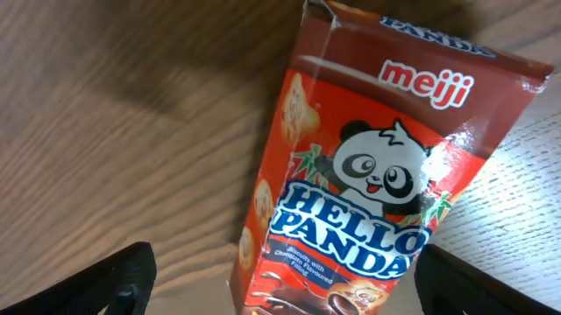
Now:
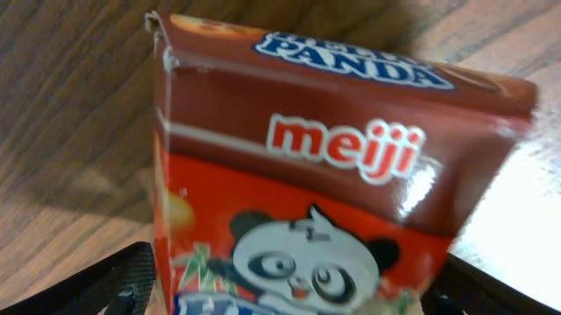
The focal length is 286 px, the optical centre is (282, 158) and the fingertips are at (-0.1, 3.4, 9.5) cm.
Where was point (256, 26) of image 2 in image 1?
[372, 11]
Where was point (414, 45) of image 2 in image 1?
[473, 39]
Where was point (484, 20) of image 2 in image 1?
[530, 26]
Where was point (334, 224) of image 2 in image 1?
[408, 135]
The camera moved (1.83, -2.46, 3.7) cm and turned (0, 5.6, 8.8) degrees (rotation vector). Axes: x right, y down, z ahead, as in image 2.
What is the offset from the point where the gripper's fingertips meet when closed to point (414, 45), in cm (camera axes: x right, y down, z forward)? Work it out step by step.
In image 1: (473, 39)
Lens distortion: small, but the parallax is too slight for a reliable depth
Depth ≈ 7.9 cm
Right of the camera = (x − centre x) × depth / focal length = (414 − 282) × 7.9 / 286 = 3.6 cm
Down from the camera = (y − centre y) × depth / focal length = (45 − 158) × 7.9 / 286 = -3.1 cm
Offset = (right, down, depth) − fingertips = (3.6, -3.1, 7.9) − (-0.1, 3.4, 9.5) = (3.7, -6.5, -1.6) cm
Between the fingers? no
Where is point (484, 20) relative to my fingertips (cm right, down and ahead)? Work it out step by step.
In image 1: (530, 26)
Lens distortion: small
With the camera's turn undone = (530, 26) rotated by (0, -5.6, -8.8) degrees = (464, 4)
Parallax in x = 464 − 484 = -20 px
Pixels from centre = 464 − 282 = 182 px
Depth = (focal length × move right − pixels from centre × move ahead) / parallax = (286 × 1.83 − 182 × 3.7) / (-20) = (523.38 − 673.4) / (-20) = -150.02 / (-20) = 7.5 cm
Right of the camera = (x − centre x) × depth / focal length = (484 − 282) × 7.5 / 286 = 5.3 cm
Down from the camera = (y − centre y) × depth / focal length = (20 − 158) × 7.5 / 286 = -3.6 cm
Offset = (right, down, depth) − fingertips = (5.3, -3.6, 7.5) − (-0.1, 3.4, 9.5) = (5.4, -7.0, -2.0) cm
Between the fingers? no
